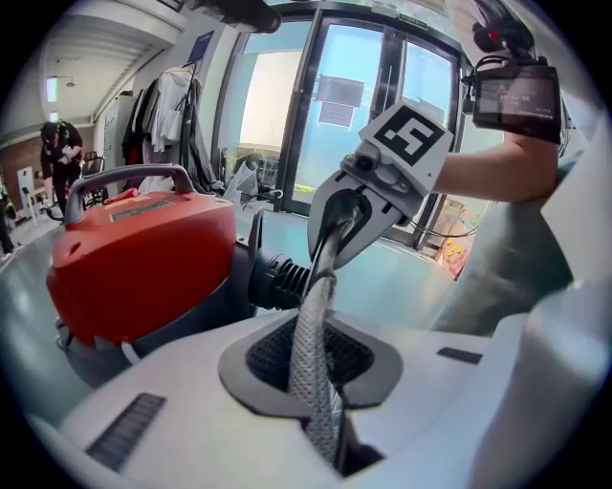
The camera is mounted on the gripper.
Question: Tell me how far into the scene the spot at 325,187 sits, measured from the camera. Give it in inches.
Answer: 6.8 inches.

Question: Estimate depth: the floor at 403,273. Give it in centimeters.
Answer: 103.6 centimeters.

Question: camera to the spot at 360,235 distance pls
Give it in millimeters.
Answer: 150 millimeters.

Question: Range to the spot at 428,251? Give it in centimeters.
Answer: 150.7 centimeters.

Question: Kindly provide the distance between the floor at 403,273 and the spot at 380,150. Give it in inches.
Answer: 47.4 inches.

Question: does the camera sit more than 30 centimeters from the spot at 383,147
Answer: No.

